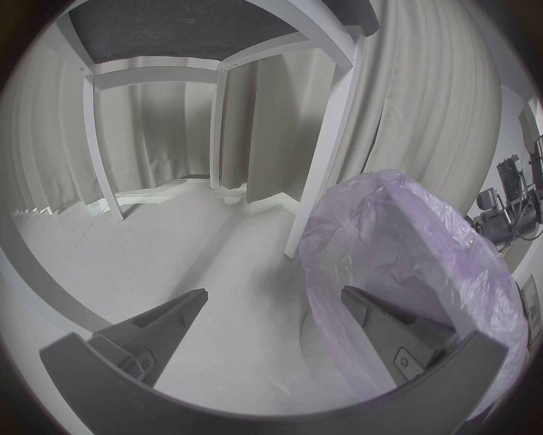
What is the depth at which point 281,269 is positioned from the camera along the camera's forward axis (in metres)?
0.30

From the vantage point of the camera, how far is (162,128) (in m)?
0.34

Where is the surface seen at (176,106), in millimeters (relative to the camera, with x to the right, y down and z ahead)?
(-291, -345, 337)

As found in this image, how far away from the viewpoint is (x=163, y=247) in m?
0.29

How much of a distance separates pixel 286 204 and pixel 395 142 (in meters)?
0.41

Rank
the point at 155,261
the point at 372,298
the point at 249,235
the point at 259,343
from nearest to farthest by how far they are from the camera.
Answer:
the point at 372,298, the point at 259,343, the point at 155,261, the point at 249,235

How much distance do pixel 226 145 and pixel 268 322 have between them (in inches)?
17.96

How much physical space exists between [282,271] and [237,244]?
11.9 cm

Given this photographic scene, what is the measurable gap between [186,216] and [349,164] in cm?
50.4

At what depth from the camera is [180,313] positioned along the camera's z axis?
0.06m

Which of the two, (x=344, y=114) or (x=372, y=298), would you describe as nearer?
(x=372, y=298)

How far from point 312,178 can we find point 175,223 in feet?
1.17

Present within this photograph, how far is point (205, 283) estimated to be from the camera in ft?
0.82

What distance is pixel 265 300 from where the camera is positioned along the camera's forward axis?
0.800ft

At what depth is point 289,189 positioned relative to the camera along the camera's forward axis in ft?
1.62

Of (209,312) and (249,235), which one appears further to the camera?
(249,235)

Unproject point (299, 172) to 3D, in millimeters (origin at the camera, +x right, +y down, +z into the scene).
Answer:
(91, -143, 447)

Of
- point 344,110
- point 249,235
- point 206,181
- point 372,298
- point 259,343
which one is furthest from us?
point 206,181

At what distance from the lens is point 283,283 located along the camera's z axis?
0.912ft

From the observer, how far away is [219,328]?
19.2 centimetres

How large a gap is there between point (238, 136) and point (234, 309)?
0.43 meters

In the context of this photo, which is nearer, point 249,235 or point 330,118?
point 330,118

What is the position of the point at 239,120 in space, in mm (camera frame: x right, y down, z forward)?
(-87, -276, 364)
